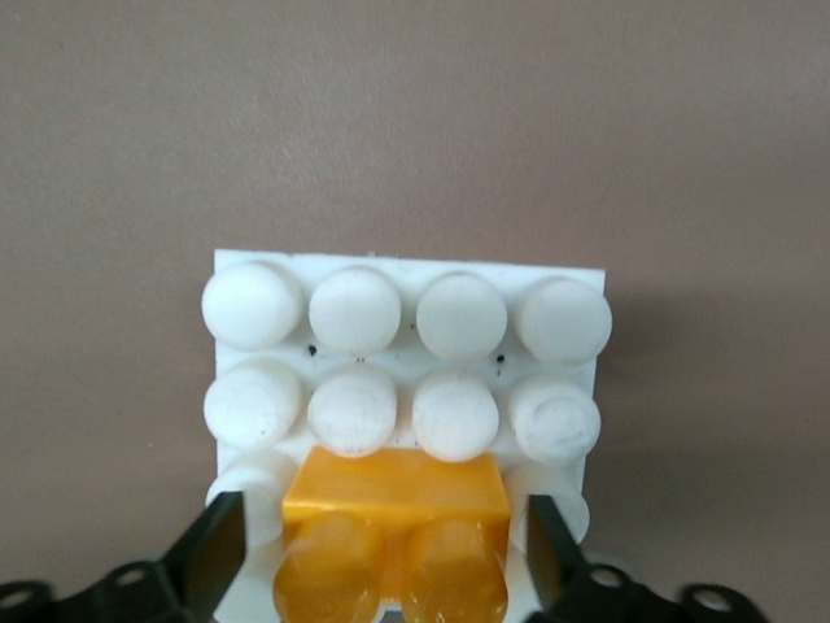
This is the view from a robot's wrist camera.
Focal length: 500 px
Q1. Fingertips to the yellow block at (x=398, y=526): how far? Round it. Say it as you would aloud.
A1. One inch.

